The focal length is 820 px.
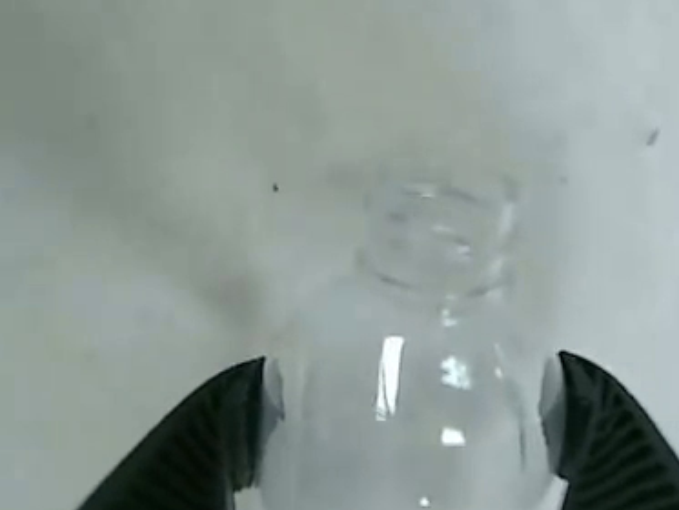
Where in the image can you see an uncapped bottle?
[403, 458]

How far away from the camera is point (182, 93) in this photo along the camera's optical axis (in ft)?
0.428

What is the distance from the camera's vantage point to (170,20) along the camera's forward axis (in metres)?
0.125

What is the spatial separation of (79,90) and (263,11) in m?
0.033

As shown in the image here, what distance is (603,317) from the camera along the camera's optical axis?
132 millimetres

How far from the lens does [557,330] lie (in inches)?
5.25

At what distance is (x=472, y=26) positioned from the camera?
117 mm

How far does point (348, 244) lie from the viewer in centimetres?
13.4

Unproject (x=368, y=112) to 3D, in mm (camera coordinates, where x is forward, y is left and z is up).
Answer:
(126, -4, 22)

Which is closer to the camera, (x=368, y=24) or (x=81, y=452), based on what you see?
(x=368, y=24)

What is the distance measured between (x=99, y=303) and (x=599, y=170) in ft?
0.293

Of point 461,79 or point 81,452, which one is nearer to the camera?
point 461,79

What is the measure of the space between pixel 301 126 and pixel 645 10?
0.053m

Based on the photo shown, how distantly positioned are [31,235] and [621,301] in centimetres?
10.0

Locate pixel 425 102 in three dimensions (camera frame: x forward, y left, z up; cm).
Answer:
(12.4, -1.3, 2.3)

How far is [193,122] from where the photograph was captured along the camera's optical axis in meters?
0.132

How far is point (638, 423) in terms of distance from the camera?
108 millimetres
